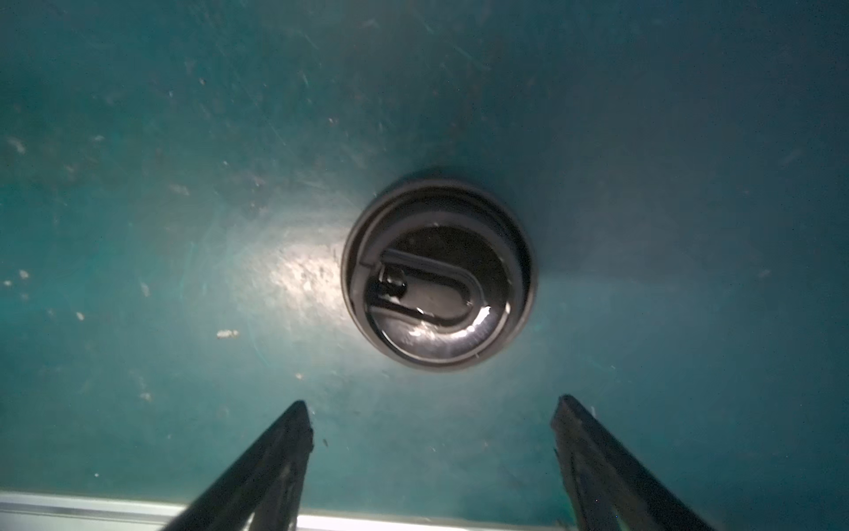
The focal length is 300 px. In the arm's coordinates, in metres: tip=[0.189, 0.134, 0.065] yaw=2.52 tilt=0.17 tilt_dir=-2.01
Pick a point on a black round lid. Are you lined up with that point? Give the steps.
Black round lid: at (437, 264)
Spot straight below the gripper: (427, 351)
Offset right in the image: about 0.004 m
Offset up in the image: about 0.037 m
Image right, in the arm's axes = (cos(yaw), sin(yaw)) = (cos(2.52), sin(2.52)) = (-0.813, 0.582)
Image up, in the arm's axes = (-sin(yaw), cos(yaw)) = (-0.582, -0.813)
Move = offset right * image right + offset up * image up = 0.004 * (-0.813, 0.582) + 0.037 * (-0.582, -0.813) = (-0.025, -0.028) m
Goal = tip + move = (0.189, 0.134) + (-0.025, -0.028) = (0.164, 0.106) m
Length of the move = sqrt((-0.025)^2 + (-0.028)^2) = 0.038 m
Lined up (within 0.02 m)? 0.038 >= 0.02, so no
